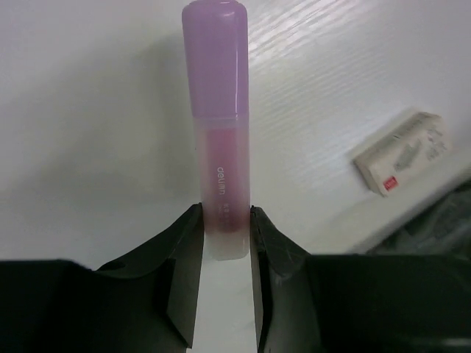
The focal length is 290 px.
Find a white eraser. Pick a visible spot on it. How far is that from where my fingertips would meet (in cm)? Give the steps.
Where the fingertips would meet: pixel (225, 212), depth ≈ 14.9 cm
White eraser: pixel (417, 143), depth ≈ 18.1 cm
Ahead = object depth - fingertip depth = 18.1 - 14.9 = 3.2 cm
Right of the fingertips ≈ 12.0 cm
Down from the fingertips ≈ -3.9 cm
Total distance = sqrt(ahead^2 + right^2 + down^2) = sqrt(3.2^2 + 12.0^2 + (-3.9)^2) = 13.0 cm
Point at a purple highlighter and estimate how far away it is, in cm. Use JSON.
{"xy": [215, 23], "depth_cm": 10.2}
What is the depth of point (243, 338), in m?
0.24
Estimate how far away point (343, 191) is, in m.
0.20
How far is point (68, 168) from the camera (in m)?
0.17
